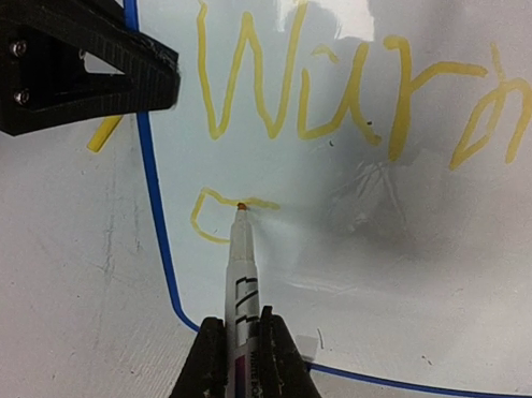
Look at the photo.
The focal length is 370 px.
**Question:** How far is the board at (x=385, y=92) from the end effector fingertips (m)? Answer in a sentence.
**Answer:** That's about 0.080 m.

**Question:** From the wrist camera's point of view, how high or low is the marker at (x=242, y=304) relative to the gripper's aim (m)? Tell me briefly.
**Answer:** 0.008 m up in the wrist view.

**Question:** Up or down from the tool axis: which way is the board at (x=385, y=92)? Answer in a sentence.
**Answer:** Move the gripper up.

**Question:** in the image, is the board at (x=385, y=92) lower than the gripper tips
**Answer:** No.

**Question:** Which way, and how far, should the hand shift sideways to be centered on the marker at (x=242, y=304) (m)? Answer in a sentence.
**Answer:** That's 0.002 m left.

